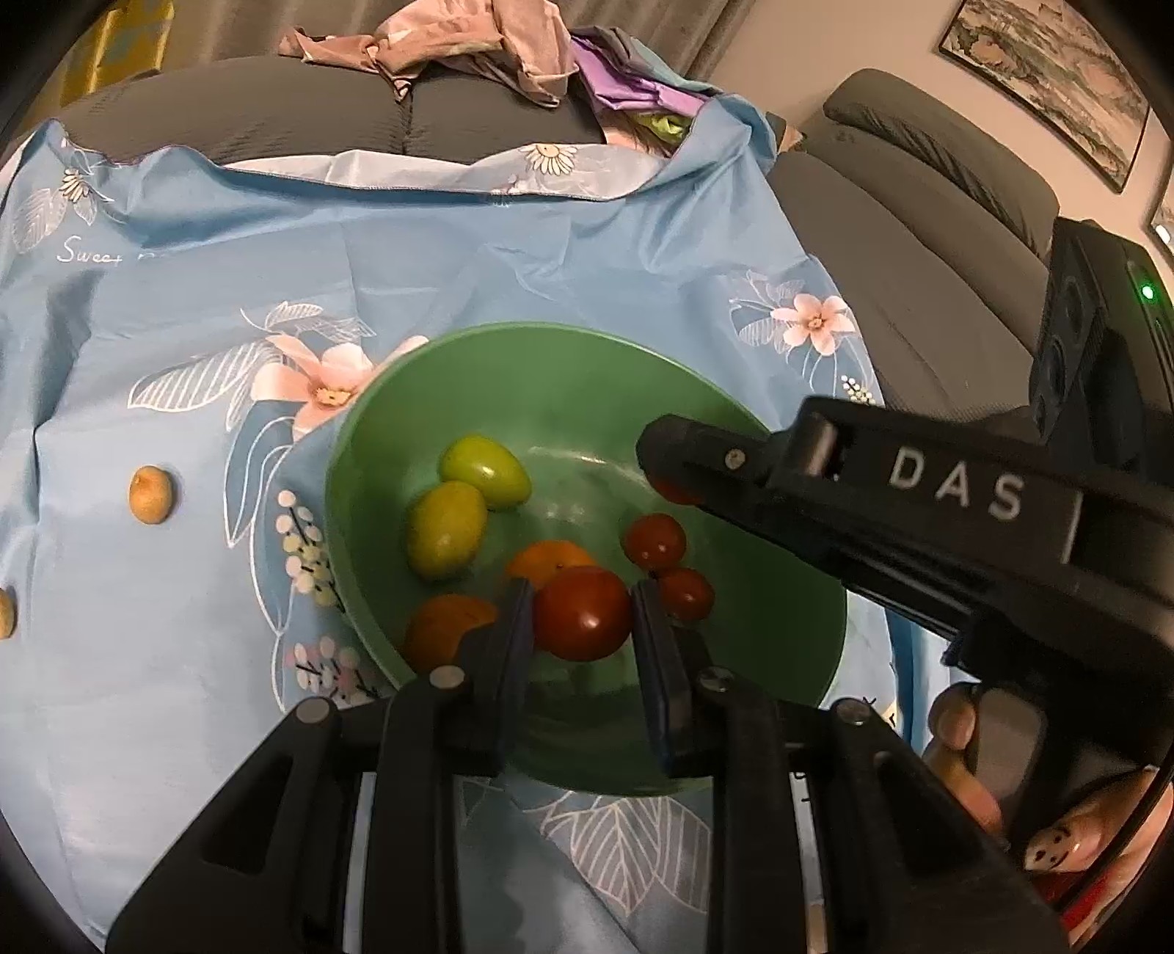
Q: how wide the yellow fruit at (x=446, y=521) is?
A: 3.1 centimeters.
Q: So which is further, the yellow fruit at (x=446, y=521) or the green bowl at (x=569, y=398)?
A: The green bowl.
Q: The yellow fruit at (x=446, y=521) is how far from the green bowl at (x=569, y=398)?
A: 9.7 centimeters.
